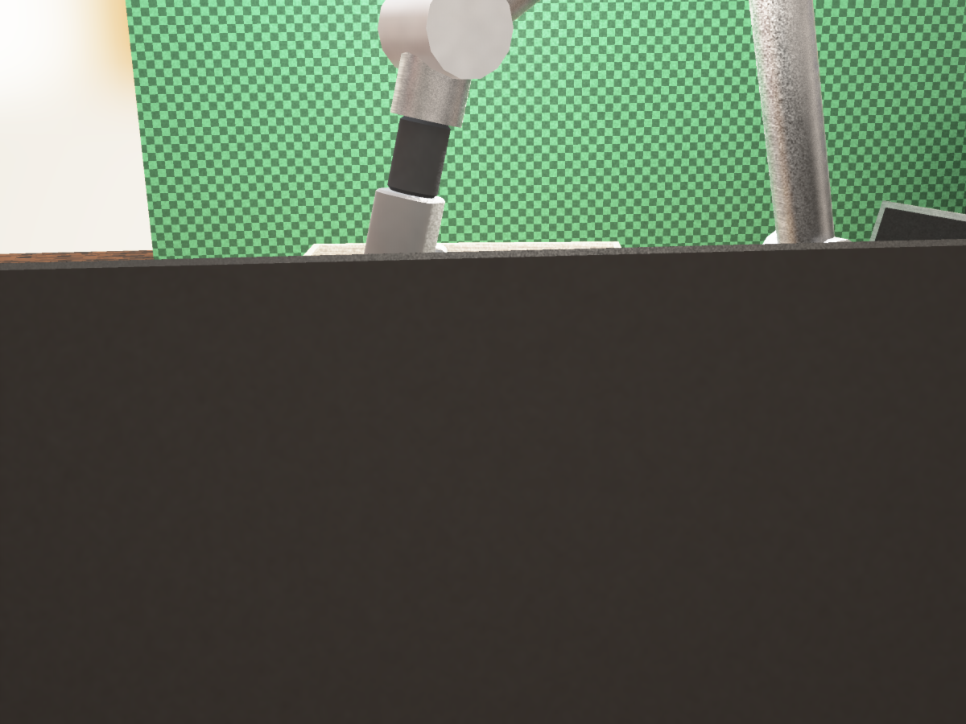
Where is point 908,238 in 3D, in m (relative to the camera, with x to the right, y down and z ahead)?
(0.572, -0.166, 1.402)

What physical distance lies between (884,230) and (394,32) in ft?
2.949

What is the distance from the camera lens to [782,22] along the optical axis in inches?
37.97

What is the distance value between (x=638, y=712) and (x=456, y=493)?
0.697ft

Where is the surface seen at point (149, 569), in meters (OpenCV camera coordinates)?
(-0.214, 0.134, 0.670)

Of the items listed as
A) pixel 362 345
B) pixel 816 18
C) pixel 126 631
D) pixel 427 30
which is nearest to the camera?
pixel 362 345

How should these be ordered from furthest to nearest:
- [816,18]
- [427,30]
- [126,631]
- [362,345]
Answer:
[816,18] → [427,30] → [126,631] → [362,345]

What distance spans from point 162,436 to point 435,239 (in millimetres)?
294

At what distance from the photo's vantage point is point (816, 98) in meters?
1.001

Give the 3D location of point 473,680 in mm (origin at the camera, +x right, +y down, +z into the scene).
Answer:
(-6, 217, 712)

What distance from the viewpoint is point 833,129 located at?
65.28 inches

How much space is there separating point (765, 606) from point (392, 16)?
20.02 inches

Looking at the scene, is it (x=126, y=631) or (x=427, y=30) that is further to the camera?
(x=427, y=30)

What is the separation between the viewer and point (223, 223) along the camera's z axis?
163.9 centimetres

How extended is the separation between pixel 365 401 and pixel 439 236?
1047 mm

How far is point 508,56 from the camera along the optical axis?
62.64 inches

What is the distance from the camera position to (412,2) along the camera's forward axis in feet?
2.522

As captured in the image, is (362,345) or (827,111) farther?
(827,111)

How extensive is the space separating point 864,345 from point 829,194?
1.434ft

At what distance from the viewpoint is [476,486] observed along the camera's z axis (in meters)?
0.668

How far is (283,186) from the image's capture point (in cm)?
162.7

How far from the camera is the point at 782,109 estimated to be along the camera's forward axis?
100.2 cm

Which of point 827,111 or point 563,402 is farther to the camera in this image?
point 827,111
